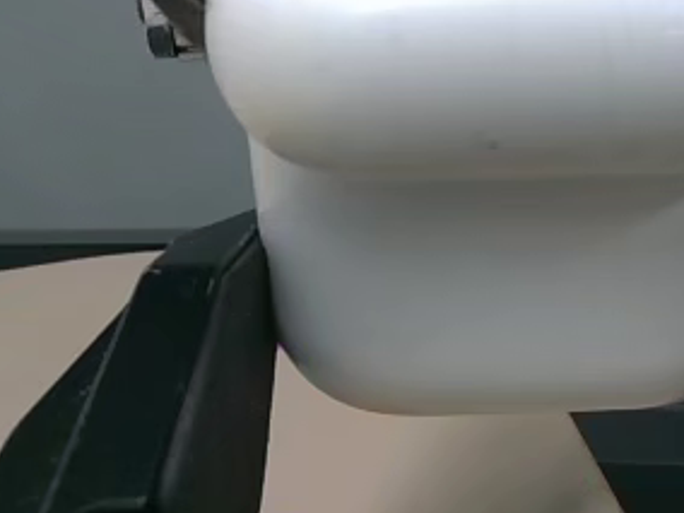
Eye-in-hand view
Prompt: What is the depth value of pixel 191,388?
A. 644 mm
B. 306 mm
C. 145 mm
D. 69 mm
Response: D.

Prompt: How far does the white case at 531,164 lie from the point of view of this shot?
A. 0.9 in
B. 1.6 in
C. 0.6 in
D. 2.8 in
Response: D.

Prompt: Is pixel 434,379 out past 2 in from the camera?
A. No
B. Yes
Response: B.

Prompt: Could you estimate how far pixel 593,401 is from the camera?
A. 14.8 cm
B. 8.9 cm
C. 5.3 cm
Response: B.

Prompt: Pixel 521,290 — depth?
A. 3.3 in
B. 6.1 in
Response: A.

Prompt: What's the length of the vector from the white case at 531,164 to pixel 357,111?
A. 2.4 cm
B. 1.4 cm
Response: B.

